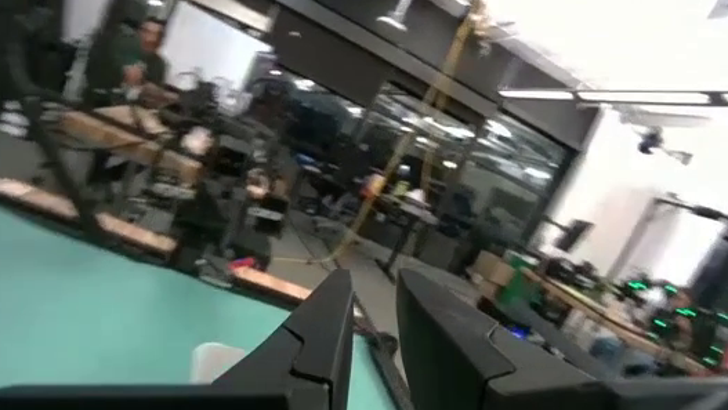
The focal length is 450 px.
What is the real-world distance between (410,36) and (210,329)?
4828mm

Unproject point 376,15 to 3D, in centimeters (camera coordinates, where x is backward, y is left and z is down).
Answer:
(-483.4, -12.4, -201.1)

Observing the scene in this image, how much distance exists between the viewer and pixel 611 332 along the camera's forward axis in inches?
118.39

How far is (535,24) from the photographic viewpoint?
14.818 feet

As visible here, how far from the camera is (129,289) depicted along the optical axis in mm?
623

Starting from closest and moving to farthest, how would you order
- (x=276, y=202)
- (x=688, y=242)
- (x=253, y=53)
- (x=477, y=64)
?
1. (x=276, y=202)
2. (x=688, y=242)
3. (x=253, y=53)
4. (x=477, y=64)

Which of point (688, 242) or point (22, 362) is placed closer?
point (22, 362)

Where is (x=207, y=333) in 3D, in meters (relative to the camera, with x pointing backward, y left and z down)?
(-0.611, 0.219, 0.180)

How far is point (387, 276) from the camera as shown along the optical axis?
188.83 inches

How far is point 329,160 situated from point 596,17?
262.2 centimetres

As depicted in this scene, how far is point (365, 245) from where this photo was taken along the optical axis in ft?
16.876

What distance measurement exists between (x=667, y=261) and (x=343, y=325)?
4.749 metres

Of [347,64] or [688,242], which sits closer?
[688,242]

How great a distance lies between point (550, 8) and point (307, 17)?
7.649 feet

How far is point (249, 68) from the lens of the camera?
4532 mm

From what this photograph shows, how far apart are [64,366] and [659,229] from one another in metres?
4.602

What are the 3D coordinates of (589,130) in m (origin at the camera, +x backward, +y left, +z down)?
(-5.646, -2.747, -0.909)

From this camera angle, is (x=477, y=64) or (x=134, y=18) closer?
(x=134, y=18)

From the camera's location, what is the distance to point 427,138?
5.209m

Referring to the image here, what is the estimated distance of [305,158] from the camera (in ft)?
14.761

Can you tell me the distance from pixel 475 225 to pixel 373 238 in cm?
132.4

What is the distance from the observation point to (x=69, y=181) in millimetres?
657

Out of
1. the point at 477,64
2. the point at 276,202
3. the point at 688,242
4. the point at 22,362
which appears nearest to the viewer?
the point at 22,362
